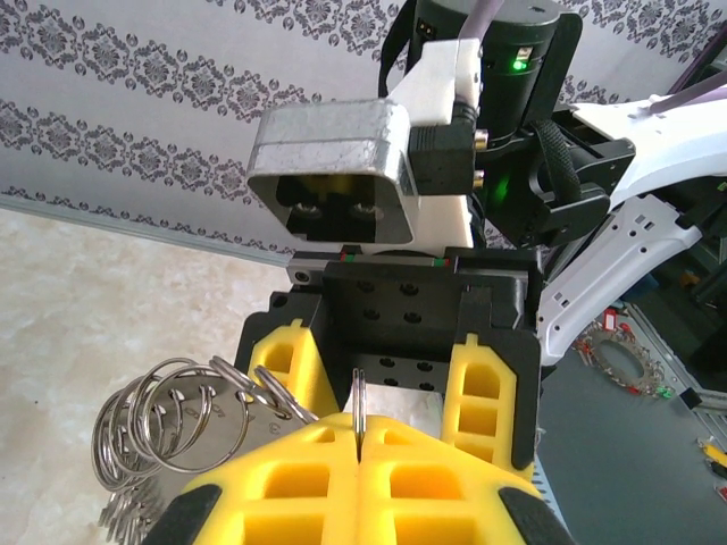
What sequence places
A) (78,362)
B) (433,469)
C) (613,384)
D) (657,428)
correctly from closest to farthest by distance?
(433,469) → (78,362) → (657,428) → (613,384)

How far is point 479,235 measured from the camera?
20.6 cm

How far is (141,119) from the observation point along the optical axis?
24.27 inches

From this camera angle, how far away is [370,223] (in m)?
0.131

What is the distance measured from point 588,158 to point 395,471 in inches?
9.11

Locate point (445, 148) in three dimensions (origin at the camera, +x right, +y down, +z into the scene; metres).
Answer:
(0.023, -0.033, 0.114)

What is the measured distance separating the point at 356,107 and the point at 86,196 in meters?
0.707

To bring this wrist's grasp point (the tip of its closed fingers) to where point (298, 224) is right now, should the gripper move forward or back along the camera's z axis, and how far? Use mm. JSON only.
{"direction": "forward", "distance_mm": 40}

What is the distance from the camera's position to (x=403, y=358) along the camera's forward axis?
18.3 centimetres

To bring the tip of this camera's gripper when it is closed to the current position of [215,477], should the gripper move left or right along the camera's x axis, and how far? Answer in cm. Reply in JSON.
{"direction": "left", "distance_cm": 2.2}

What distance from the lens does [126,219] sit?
71.0 cm

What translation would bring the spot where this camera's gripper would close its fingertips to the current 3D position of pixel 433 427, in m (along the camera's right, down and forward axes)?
(0.095, 0.153, 0.460)

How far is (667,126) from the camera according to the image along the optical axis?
28.8 centimetres

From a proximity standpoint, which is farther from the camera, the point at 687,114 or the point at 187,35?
the point at 187,35

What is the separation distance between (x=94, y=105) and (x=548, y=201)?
0.615 meters

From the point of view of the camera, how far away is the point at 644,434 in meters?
0.679

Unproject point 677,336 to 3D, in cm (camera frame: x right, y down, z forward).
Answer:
(212.1, 39.8, 291.4)

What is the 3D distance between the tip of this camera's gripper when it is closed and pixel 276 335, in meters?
0.070

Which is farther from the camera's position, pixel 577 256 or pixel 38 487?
pixel 577 256

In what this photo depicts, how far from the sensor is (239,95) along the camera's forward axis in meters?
0.608

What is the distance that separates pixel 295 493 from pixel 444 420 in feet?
0.216

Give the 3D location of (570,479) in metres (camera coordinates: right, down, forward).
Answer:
(0.275, 0.260, 0.566)

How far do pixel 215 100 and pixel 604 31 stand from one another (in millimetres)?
533

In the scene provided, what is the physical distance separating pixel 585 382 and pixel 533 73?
0.676 metres

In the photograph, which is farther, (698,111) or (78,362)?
(78,362)

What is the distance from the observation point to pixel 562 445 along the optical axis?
0.605 meters

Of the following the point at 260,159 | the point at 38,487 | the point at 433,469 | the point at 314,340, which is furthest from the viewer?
the point at 38,487
